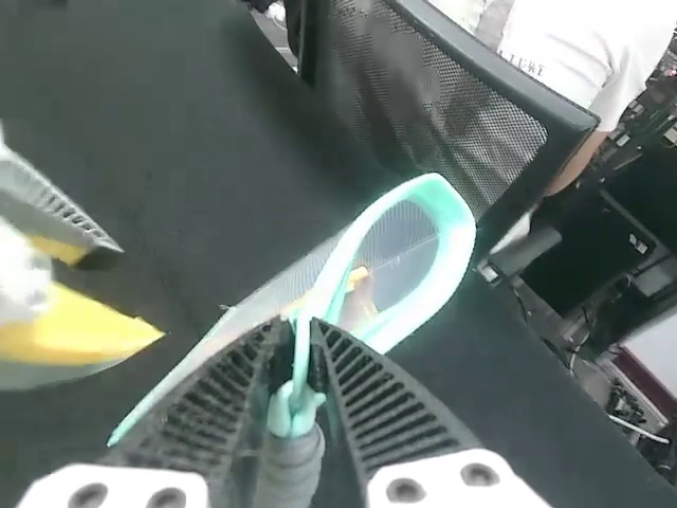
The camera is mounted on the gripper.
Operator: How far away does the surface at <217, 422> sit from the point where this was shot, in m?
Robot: About 0.087 metres
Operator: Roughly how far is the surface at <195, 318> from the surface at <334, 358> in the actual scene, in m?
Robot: About 0.245 metres
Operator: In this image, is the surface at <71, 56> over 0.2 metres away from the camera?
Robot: Yes
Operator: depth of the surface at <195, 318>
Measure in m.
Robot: About 0.332 metres
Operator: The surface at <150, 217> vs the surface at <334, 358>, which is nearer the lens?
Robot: The surface at <334, 358>
